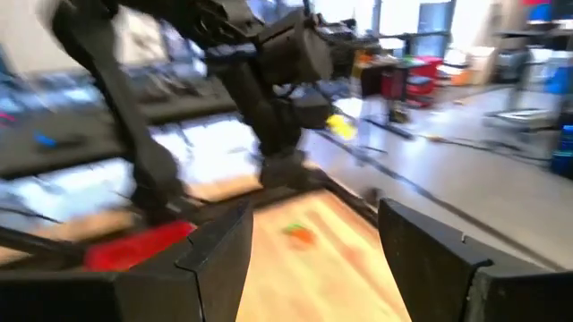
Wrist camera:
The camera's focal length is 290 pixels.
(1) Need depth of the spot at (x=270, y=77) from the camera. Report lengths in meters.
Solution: 0.326 m
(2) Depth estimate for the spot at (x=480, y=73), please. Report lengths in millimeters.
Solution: 3830 mm
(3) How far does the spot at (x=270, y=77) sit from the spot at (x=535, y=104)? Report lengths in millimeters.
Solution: 4307 mm
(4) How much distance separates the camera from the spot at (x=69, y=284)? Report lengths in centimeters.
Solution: 3.5 cm
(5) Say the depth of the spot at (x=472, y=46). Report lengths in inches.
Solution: 148.0 in
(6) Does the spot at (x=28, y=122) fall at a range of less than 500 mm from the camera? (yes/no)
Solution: No
